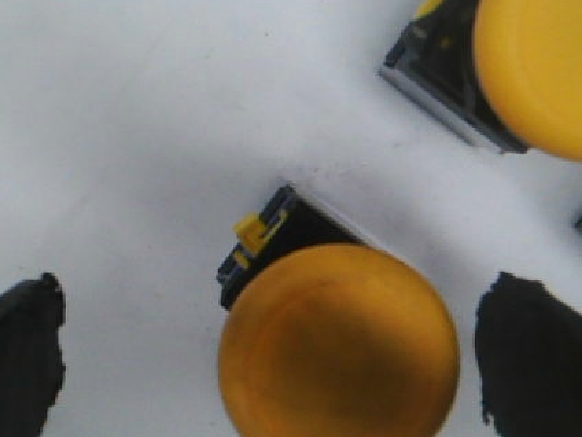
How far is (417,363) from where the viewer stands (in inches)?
4.22

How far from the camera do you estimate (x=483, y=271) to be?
0.18 m

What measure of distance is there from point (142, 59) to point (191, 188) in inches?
1.40

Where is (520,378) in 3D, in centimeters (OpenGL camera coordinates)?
(3.5, -2.4, -10.7)

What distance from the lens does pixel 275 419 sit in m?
0.11

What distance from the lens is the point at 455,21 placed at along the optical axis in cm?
13.6

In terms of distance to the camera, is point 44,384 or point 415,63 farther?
point 415,63

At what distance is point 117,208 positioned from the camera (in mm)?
175

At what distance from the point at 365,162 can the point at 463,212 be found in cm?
2.9

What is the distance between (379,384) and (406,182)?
0.267ft

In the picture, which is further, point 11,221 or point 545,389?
point 11,221

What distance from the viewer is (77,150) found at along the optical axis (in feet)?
0.57

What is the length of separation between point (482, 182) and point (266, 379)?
0.10 metres

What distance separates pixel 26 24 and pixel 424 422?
0.13m

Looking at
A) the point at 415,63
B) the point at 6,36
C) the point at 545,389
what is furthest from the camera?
the point at 6,36

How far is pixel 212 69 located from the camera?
6.73 inches

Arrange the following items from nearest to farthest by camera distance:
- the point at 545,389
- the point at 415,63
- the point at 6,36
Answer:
the point at 545,389
the point at 415,63
the point at 6,36

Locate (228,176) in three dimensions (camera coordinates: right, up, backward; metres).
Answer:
(-0.016, 0.011, -0.176)

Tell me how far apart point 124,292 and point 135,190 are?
0.03m

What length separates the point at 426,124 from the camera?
177 millimetres

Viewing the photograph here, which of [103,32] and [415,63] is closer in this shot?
[415,63]

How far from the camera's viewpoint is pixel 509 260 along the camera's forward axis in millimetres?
184

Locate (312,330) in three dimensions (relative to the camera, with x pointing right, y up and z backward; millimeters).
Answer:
(3, -17, -105)
